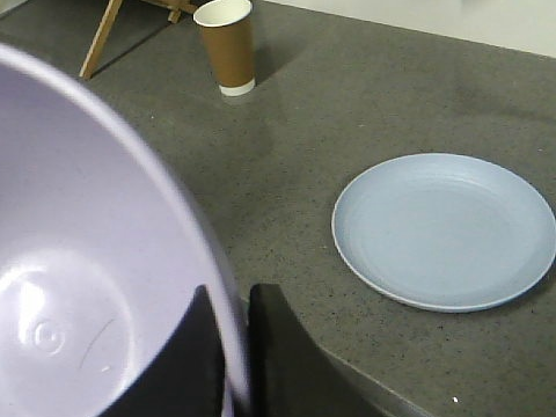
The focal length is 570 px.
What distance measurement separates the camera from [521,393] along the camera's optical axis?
1.657 ft

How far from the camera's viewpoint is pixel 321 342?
563mm

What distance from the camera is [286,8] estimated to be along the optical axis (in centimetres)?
110.1

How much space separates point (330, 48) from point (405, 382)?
0.617m

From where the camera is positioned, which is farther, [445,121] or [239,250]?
[445,121]

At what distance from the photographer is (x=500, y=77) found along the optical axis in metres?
0.841

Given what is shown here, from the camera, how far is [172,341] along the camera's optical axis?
0.302 feet

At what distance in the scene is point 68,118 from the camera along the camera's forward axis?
135mm

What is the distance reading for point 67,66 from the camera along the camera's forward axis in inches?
41.23

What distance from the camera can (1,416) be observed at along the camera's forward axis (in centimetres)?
15.8

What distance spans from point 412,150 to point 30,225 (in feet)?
2.112

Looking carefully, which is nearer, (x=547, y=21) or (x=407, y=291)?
(x=407, y=291)

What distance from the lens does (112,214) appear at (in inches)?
5.93

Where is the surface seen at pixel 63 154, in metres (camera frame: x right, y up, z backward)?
(-0.055, 0.014, -0.144)

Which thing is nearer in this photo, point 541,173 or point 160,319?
point 160,319

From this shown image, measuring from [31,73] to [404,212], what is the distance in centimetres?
57.7

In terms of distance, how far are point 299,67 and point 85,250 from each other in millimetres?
821

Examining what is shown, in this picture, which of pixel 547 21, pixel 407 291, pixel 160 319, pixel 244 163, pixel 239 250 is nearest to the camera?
pixel 160 319

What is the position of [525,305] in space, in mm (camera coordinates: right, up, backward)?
(230, -90, -565)

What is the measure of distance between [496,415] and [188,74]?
70.5cm

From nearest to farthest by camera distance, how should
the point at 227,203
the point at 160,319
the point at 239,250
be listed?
the point at 160,319, the point at 239,250, the point at 227,203

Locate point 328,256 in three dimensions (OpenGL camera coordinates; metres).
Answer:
(0.054, -0.052, -0.639)

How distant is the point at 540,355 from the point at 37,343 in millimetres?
478
